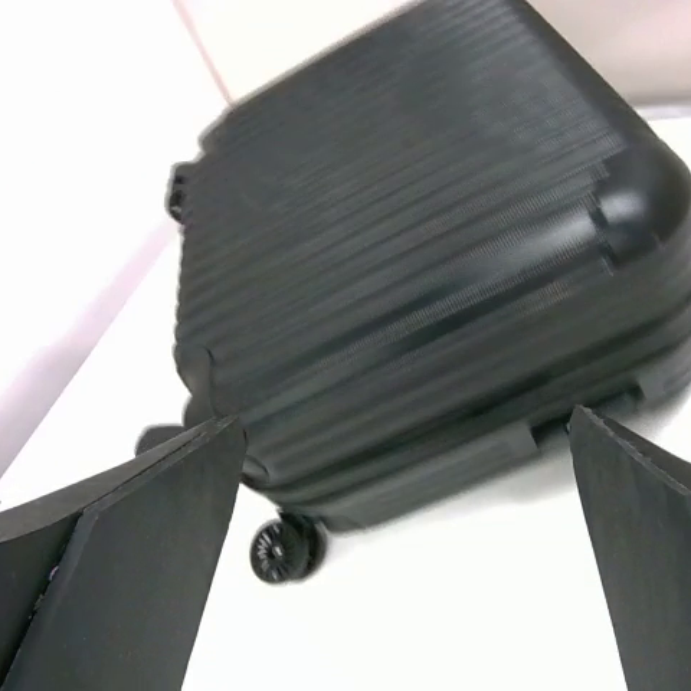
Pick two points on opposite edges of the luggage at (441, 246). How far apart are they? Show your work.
Physical span ≈ 32.7 cm
Edge pixels: (178, 369), (662, 144)
Apparent span = √((662 − 178)² + (369 − 144)²) = 534 px
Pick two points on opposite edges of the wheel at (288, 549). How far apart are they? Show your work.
Physical span ≈ 6.2 cm
Edge pixels: (251, 549), (324, 549)
Apparent span = 324 − 251 = 73 px
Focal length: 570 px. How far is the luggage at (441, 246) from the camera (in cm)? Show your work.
Distance = focal length × physical span / apparent span = 570 × 32.7 / 534 = 34.9 cm
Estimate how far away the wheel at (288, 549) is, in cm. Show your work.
Distance = focal length × physical span / apparent span = 570 × 6.2 / 73 = 48.4 cm
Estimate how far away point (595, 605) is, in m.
0.397
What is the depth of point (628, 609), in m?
0.109
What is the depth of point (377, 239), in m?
0.365
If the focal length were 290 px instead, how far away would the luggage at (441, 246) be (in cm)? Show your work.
Distance = focal length × physical span / apparent span = 290 × 32.7 / 534 = 17.8 cm
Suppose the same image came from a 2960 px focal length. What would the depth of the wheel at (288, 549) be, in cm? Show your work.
Distance = focal length × physical span / apparent span = 2960 × 6.2 / 73 = 251.4 cm
